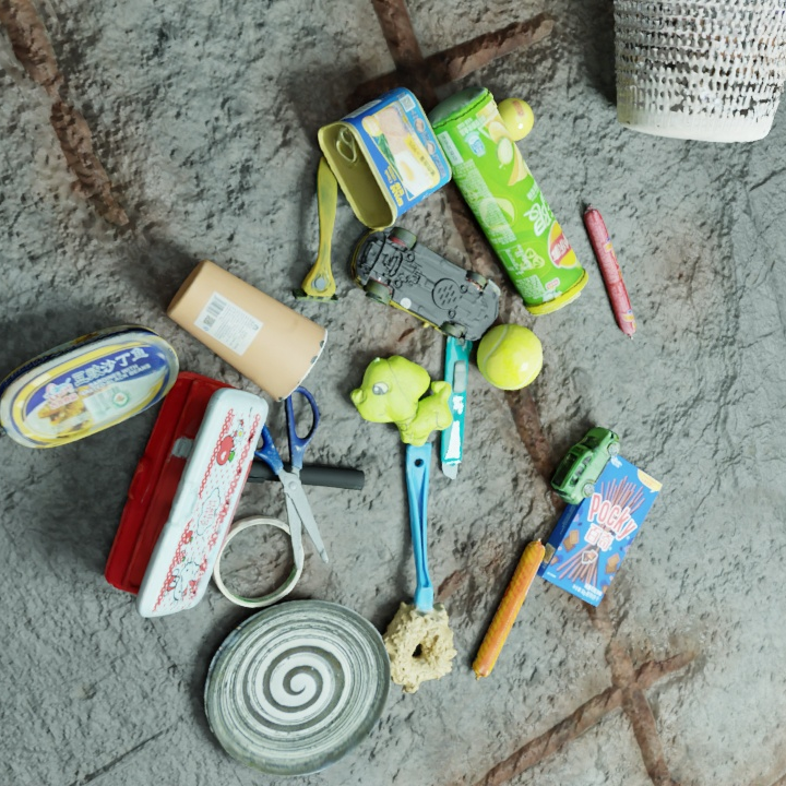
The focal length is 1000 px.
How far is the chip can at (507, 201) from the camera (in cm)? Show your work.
Edge pixels: (468, 88), (558, 309)
Actual size parallel to the image plane ≈ 22.9 cm
Apparent size = √((558 - 468)² + (309 - 88)²) = 239 px
Depth = focal length · actual size / apparent size = 1000 · 22.9 / 239 = 95.8 cm
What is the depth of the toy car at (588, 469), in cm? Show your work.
Edge pixels: (608, 429), (561, 498)
Actual size parallel to the image plane ≈ 8.9 cm
Apparent size = √((608 - 561)² + (498 - 429)²) = 83 px
Depth = focal length · actual size / apparent size = 1000 · 8.9 / 83 = 107.2 cm
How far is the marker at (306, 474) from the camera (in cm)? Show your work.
Edge pixels: (250, 470), (365, 479)
Actual size parallel to the image plane ≈ 10.8 cm
Apparent size = √((365 - 250)² + (479 - 470)²) = 115 px
Depth = focal length · actual size / apparent size = 1000 · 10.8 / 115 = 93.9 cm
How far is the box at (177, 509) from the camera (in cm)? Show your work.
Edge pixels: (219, 383), (142, 616)
Actual size parallel to the image plane ≈ 20.8 cm
Apparent size = √((219 - 142)² + (616 - 383)²) = 245 px
Depth = focal length · actual size / apparent size = 1000 · 20.8 / 245 = 84.9 cm
